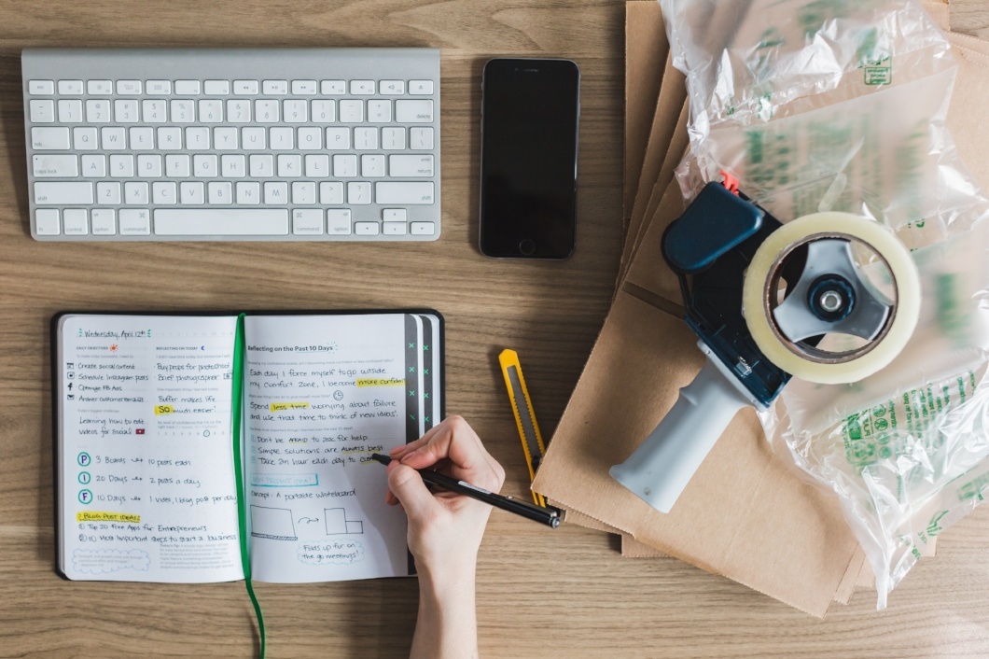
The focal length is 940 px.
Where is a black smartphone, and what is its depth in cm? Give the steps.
Pixel: (529, 159)
Opposite edges: (525, 258), (531, 60)
Span in pixels = sqrt((531 - 525)**2 + (258 - 60)**2) = 198 px
Actual span ~ 13.6 cm
Distance = focal length * actual span / span in pixels = 940 * 13.6 / 198 = 64.6 cm
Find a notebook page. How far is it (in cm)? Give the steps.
Pixel: (146, 449)
Opposite edges: (139, 316), (153, 580)
Span in pixels = sqrt((153 - 139)**2 + (580 - 316)**2) = 264 px
Actual span ~ 18.4 cm
Distance = focal length * actual span / span in pixels = 940 * 18.4 / 264 = 65.5 cm
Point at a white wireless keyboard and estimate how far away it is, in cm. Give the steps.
Pixel: (232, 144)
Opposite edges: (28, 144), (438, 144)
Span in pixels = 438 - 28 = 410 px
Actual span ~ 27.8 cm
Distance = focal length * actual span / span in pixels = 940 * 27.8 / 410 = 63.7 cm
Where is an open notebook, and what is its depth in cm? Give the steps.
Pixel: (284, 439)
Opposite edges: (55, 465), (441, 412)
Span in pixels = sqrt((441 - 55)**2 + (465 - 412)**2) = 390 px
Actual span ~ 27.2 cm
Distance = focal length * actual span / span in pixels = 940 * 27.2 / 390 = 65.6 cm
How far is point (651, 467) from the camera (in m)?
0.609
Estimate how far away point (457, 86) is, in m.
0.651
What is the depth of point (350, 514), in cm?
66.0
